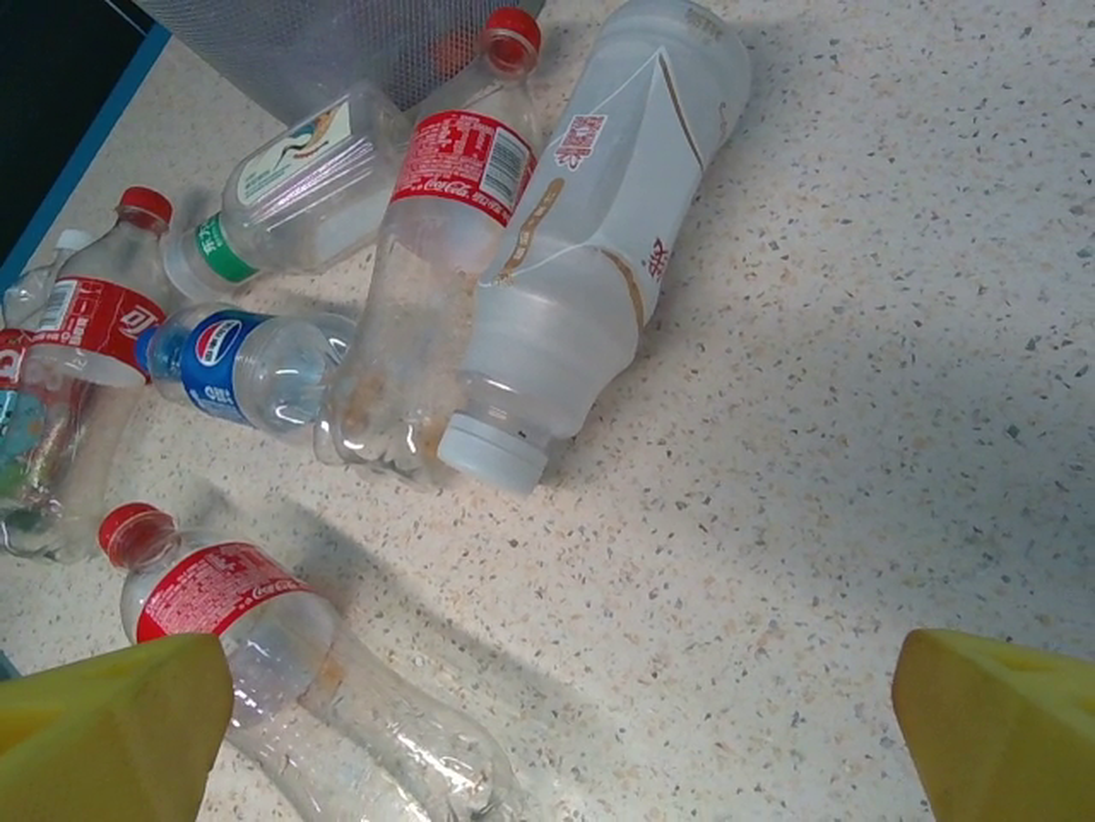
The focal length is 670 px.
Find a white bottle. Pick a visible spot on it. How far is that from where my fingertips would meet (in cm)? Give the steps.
Where the fingertips would meet: at (559, 666), depth ≈ 9.3 cm
White bottle: at (568, 291), depth ≈ 23.4 cm
Forward = object depth - fingertip depth = 23.4 - 9.3 = 14.1 cm
Right of the fingertips ≈ 0.5 cm
Down from the fingertips ≈ -7.9 cm
Distance = sqrt(forward^2 + right^2 + down^2) = sqrt(14.1^2 + 0.5^2 + (-7.9)^2) = 16.2 cm
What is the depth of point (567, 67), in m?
0.364
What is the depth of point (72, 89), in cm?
62.2
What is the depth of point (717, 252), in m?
0.283
